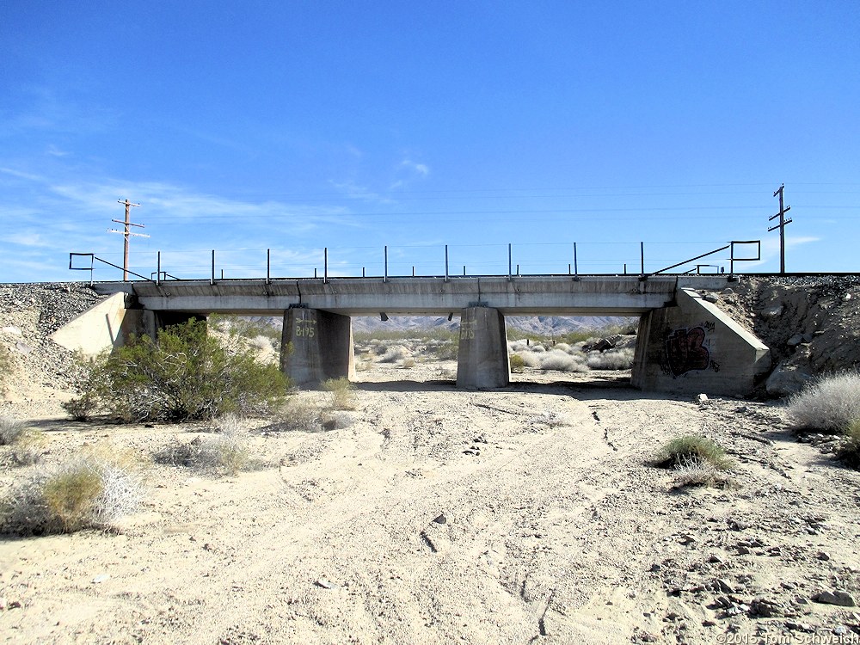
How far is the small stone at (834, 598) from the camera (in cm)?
456.2
